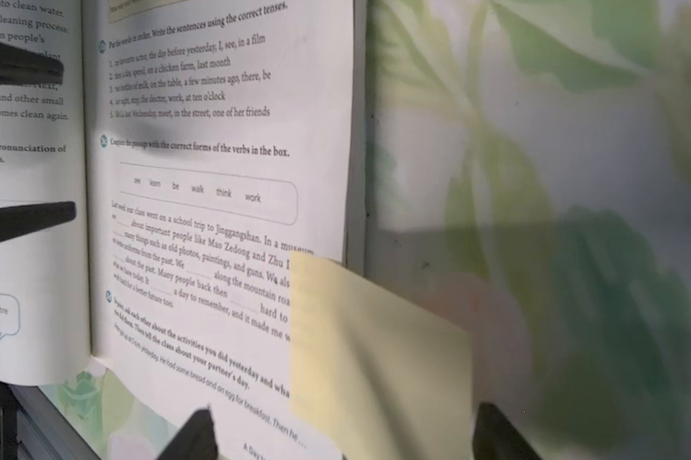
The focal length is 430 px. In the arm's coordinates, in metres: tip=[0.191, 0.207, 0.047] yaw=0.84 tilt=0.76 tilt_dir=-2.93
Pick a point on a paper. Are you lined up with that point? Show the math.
Paper: at (377, 364)
Spot straight below the gripper: (395, 368)
Offset right in the image ≈ -0.006 m
Offset up in the image ≈ -0.001 m
Image right, in the arm's axes = (cos(yaw), sin(yaw)) = (cos(0.84), sin(0.84)) = (0.667, 0.745)
Image up, in the arm's axes = (-sin(yaw), cos(yaw)) = (-0.745, 0.667)
Move = offset right * image right + offset up * image up = -0.006 * (0.667, 0.745) + (-0.001) * (-0.745, 0.667) = (-0.003, -0.005) m
New position = tip + move = (0.191, 0.207) + (-0.003, -0.005) = (0.188, 0.202) m
Length of the move = sqrt((-0.003)^2 + (-0.005)^2) = 0.006 m
Lined up (within 0.02 m)? 0.006 < 0.02, so yes
